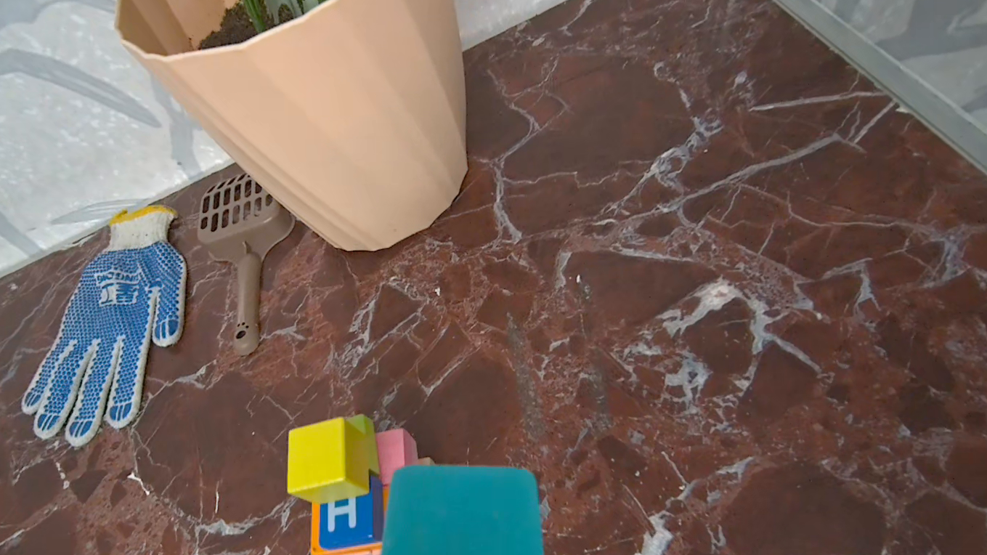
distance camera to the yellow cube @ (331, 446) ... 24.4 centimetres
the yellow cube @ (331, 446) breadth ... 4.5 centimetres
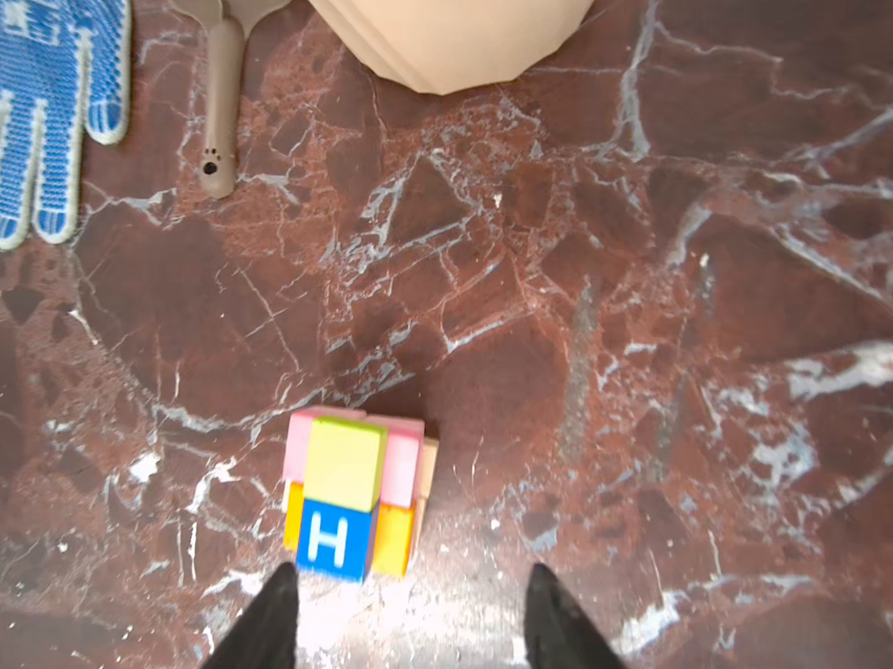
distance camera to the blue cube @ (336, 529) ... 17.4 centimetres
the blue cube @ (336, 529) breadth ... 3.1 centimetres
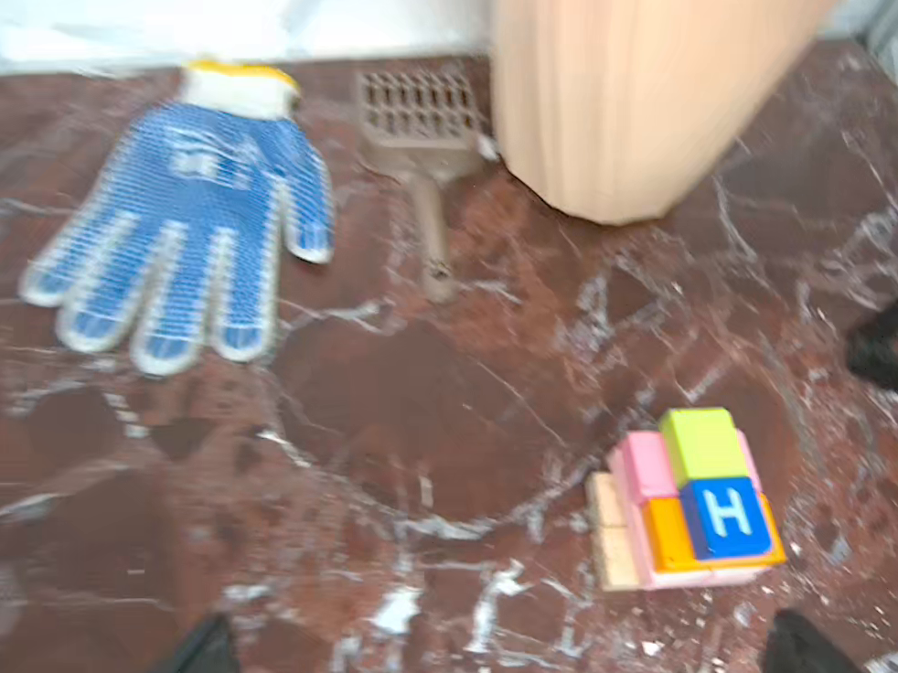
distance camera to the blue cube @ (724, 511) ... 26.5 centimetres
